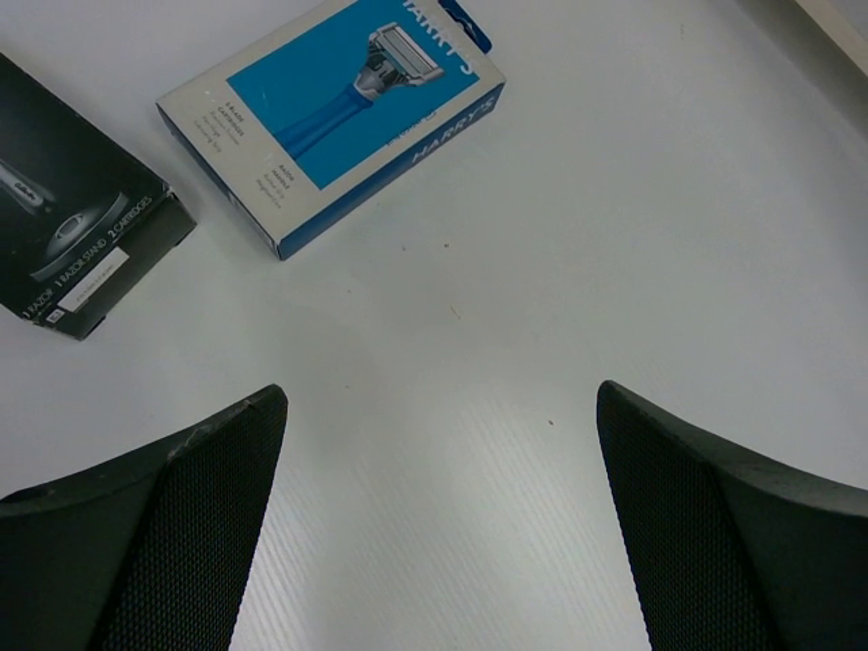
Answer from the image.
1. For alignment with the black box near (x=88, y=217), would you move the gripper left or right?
Left.
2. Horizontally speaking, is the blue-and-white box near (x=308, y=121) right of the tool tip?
no
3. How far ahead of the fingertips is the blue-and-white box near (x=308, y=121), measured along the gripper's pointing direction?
I'd say 8.7 in.
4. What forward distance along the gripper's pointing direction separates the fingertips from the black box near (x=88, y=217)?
5.3 in.
